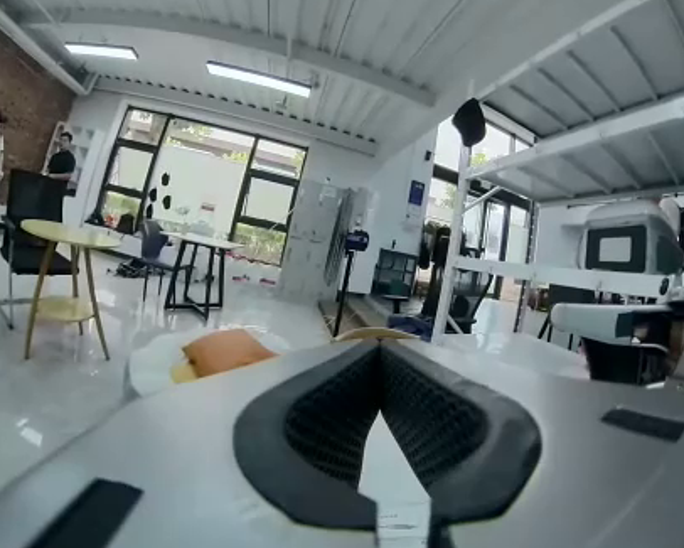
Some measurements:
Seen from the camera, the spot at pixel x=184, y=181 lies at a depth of 3.89 metres.
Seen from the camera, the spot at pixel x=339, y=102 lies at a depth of 3.03 metres.
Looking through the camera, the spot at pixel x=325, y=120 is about 3.67 metres away.
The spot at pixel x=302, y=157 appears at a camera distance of 4.22 metres.
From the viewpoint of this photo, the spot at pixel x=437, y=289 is 2.02 metres away.
